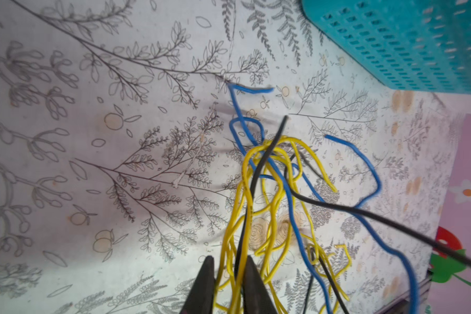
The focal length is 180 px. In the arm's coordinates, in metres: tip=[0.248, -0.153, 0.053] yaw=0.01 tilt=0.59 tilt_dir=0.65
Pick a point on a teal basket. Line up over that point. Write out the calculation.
Teal basket: at (418, 43)
Going straight down, the gripper lands at: (198, 229)
Error right in the picture ≈ 0.153 m
Error up in the picture ≈ 0.129 m
Picture right, in the arm's axes = (cos(yaw), sin(yaw)) = (cos(0.01), sin(0.01)) = (1.000, 0.010)
Picture up, in the arm's axes = (-sin(yaw), cos(yaw)) = (-0.010, 1.000)
Move = error right · picture right + error up · picture up = 0.153 · (1.000, 0.010) + 0.129 · (-0.010, 1.000) = (0.152, 0.131) m
Goal = tip + move = (0.248, -0.153) + (0.152, 0.131) = (0.400, -0.022) m
Length of the move = √(0.152² + 0.131²) = 0.201 m
Lined up to begin with (within 0.02 m)? 0.201 ≥ 0.02, so no
